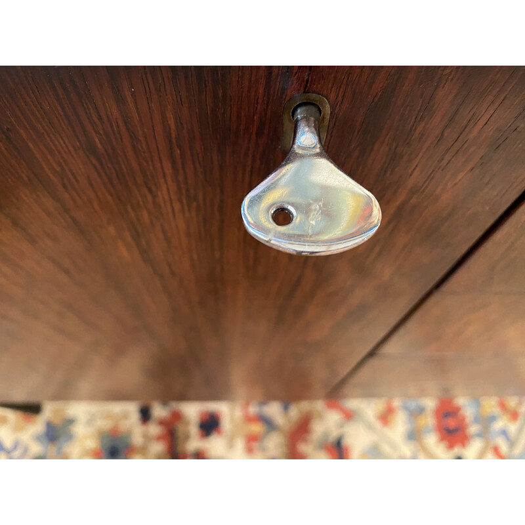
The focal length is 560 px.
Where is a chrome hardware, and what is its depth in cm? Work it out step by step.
Position in the image: (310, 199)
Edges: (294, 107), (326, 254)
Size in pixels = √((326 - 294)² + (254 - 107)²) = 150 px
True size ≈ 3.2 cm
Depth = focal length · true size / size in pixels = 560 · 3.2 / 150 = 11.9 cm
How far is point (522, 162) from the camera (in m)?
0.147
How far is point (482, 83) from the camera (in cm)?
12.6
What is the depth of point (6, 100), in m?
0.127
